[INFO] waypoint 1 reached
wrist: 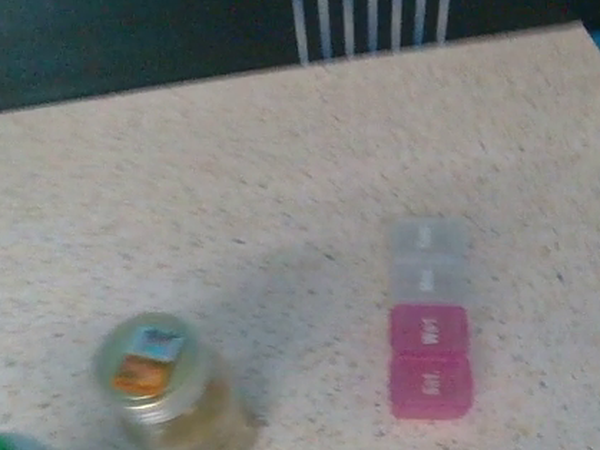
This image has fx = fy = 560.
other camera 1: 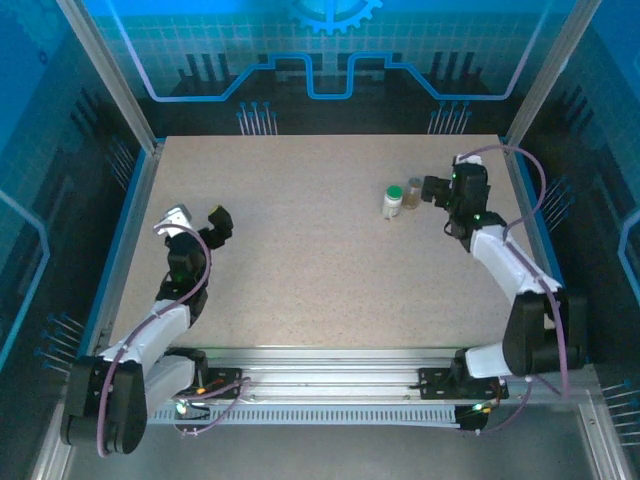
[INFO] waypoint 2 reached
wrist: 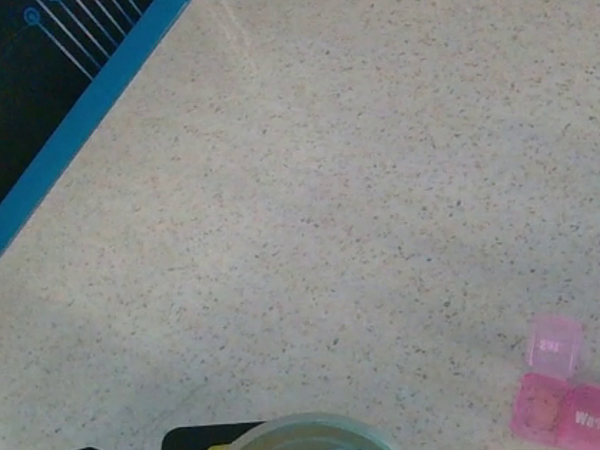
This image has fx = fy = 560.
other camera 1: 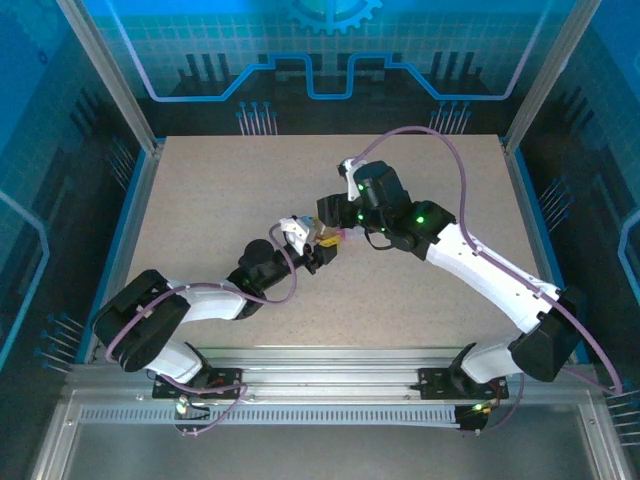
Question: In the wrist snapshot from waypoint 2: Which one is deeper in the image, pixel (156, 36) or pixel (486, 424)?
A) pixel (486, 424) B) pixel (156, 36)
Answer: B)

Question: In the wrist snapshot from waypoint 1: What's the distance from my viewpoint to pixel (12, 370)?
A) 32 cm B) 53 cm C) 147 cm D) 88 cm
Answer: A)

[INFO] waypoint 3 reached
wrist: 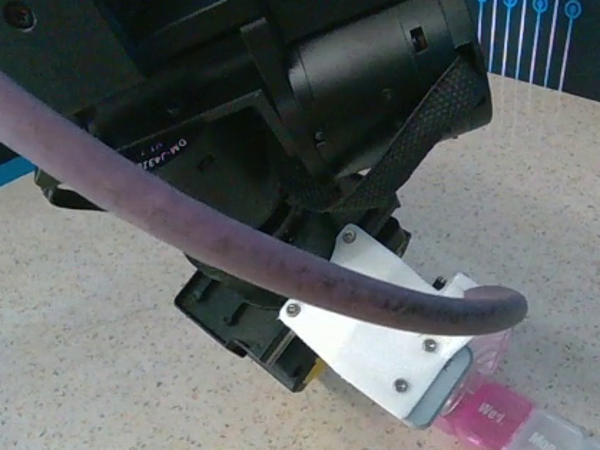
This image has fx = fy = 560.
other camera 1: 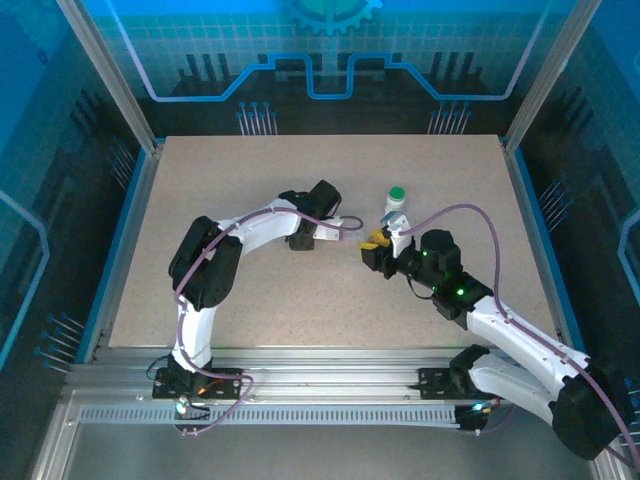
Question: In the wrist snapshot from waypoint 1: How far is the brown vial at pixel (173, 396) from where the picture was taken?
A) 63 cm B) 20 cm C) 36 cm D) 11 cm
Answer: B)

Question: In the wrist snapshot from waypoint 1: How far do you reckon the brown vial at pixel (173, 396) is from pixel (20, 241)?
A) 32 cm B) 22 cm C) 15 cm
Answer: B)

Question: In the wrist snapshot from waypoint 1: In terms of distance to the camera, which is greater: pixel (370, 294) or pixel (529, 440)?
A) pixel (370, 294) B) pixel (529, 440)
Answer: A)

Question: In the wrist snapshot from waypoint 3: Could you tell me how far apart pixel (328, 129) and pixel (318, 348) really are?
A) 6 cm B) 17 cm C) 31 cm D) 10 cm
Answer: D)

